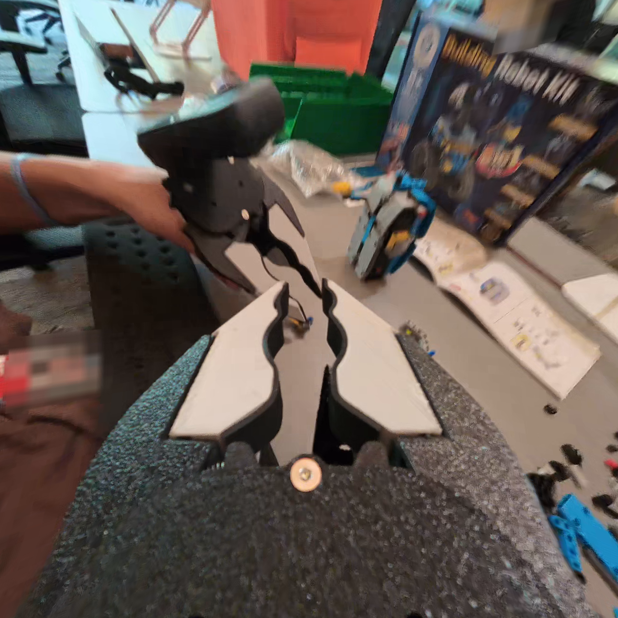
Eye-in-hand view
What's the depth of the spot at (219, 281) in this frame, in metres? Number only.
0.308
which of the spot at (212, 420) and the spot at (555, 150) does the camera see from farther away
spot at (555, 150)
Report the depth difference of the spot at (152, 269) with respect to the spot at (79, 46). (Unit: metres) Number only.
-0.434
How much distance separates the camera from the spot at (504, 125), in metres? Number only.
0.375
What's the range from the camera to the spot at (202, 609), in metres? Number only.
0.037
